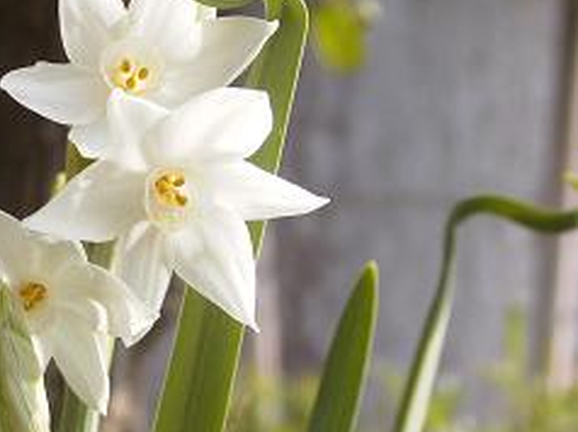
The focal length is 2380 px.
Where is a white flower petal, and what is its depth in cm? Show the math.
Position in the image: (258, 192)
Edges: (205, 180), (324, 205)
Apparent span = sqrt((324 - 205)^2 + (205 - 180)^2) = 122 px
Real span ≈ 1.6 cm
Distance = focal length * real span / apparent span = 2380 * 1.6 / 122 = 31.2 cm
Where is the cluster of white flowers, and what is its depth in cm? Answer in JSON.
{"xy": [125, 183], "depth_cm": 30.6}
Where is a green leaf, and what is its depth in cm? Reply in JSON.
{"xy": [190, 384], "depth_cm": 34.0}
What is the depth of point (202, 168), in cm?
30.7
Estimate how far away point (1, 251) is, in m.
0.32
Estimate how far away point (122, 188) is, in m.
0.31
